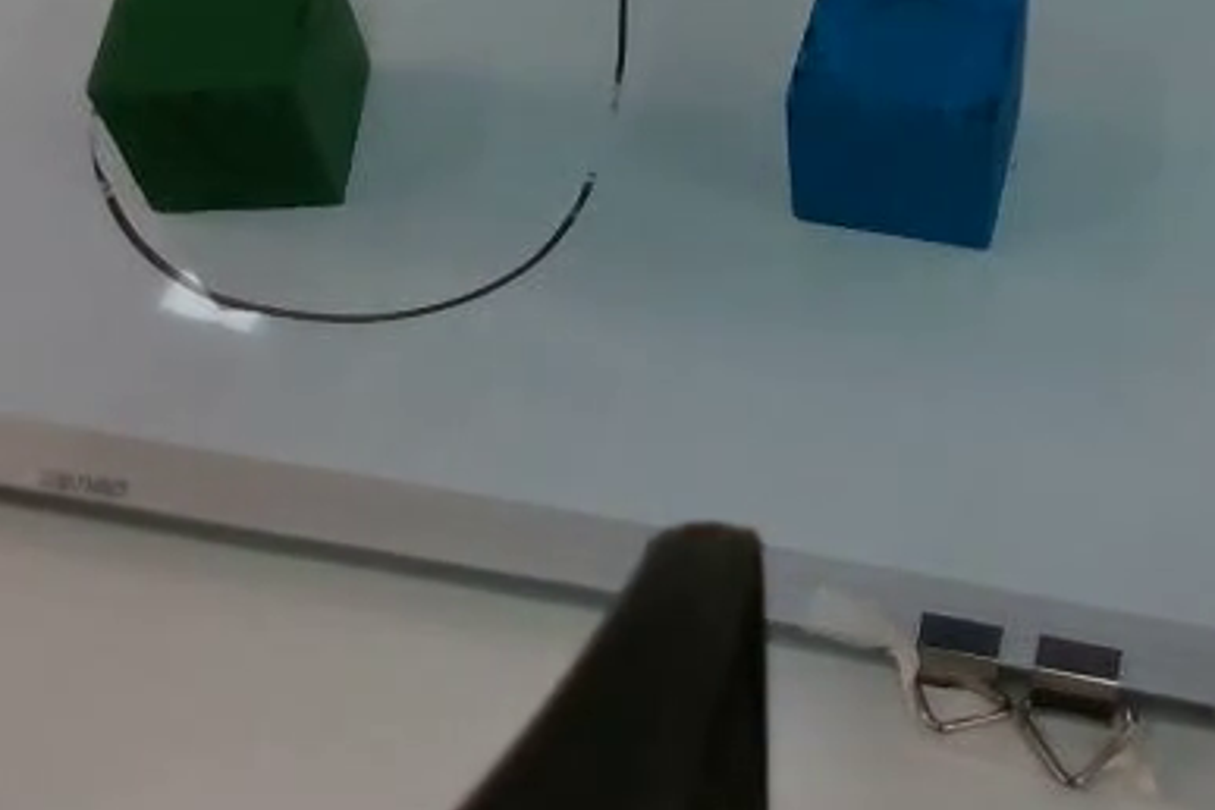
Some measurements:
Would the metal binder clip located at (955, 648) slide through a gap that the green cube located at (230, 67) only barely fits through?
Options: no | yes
yes
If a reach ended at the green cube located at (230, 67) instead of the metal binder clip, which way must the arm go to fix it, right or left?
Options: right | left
right
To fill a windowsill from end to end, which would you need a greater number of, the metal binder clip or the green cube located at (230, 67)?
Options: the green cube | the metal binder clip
the metal binder clip
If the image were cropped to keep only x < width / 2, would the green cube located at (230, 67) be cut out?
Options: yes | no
no
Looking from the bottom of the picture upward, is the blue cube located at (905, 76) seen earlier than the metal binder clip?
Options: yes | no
no
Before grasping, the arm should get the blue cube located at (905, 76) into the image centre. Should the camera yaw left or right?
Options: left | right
right
